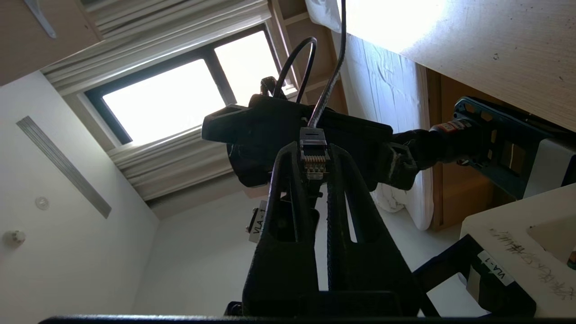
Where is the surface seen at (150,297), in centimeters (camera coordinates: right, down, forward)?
(-111.2, 107.0, 231.2)

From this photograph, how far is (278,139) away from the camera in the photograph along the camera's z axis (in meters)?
0.215

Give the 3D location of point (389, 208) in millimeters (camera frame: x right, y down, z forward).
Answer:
(778, 355, 2289)

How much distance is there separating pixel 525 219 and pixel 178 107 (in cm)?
273.4

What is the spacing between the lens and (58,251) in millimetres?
1862

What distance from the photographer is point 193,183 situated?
2.988 meters

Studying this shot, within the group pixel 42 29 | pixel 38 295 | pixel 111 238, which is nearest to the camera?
pixel 42 29

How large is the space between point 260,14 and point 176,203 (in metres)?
2.049

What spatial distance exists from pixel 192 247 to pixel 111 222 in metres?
0.698

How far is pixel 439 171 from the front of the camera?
1.656 metres

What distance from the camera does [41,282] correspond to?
1693 mm

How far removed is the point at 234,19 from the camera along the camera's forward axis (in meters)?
2.262

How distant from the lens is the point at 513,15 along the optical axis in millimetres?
394

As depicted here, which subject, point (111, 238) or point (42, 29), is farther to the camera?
point (111, 238)

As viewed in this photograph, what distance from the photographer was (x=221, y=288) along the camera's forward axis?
7.124 feet

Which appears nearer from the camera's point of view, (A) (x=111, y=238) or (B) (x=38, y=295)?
(B) (x=38, y=295)

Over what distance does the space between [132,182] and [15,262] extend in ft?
4.260

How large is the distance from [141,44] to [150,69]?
0.295 m

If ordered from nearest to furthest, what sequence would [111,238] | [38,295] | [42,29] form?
[42,29]
[38,295]
[111,238]

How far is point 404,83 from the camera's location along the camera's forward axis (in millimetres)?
1481

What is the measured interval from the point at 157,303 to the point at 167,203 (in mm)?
1112

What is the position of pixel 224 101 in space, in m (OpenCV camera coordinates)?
(-0.609, -0.570, 2.699)

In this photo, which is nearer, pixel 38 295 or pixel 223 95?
pixel 38 295
